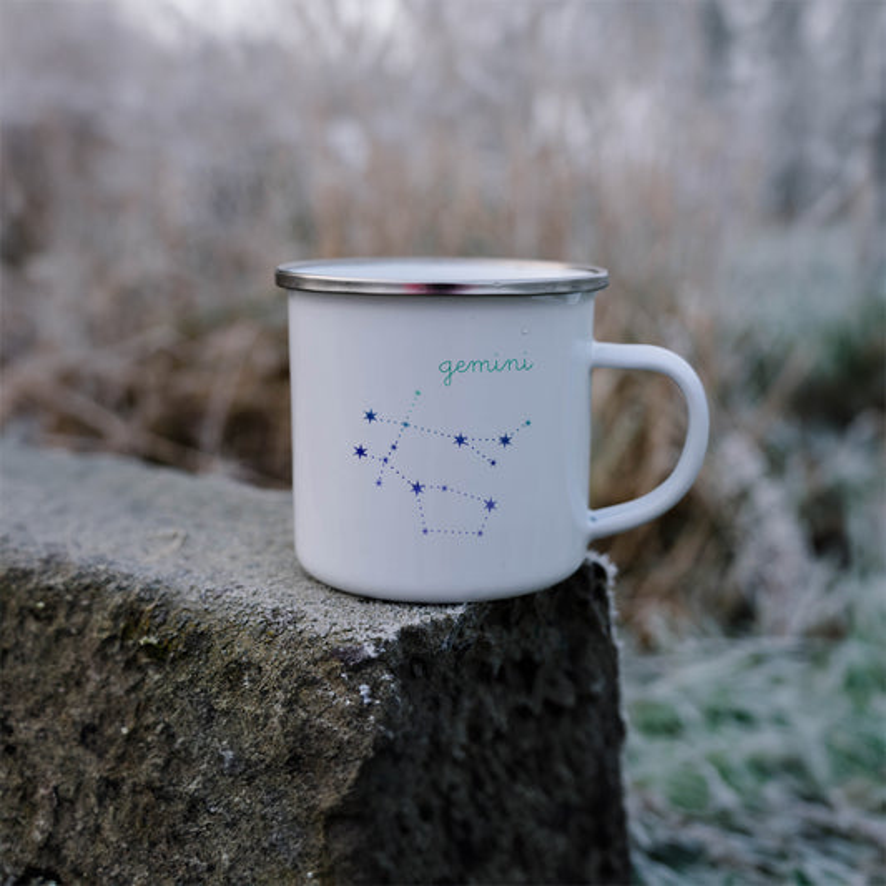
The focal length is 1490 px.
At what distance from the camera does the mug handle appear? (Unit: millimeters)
401
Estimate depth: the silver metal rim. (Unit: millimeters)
362
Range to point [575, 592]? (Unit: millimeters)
437
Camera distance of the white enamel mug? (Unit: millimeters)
373
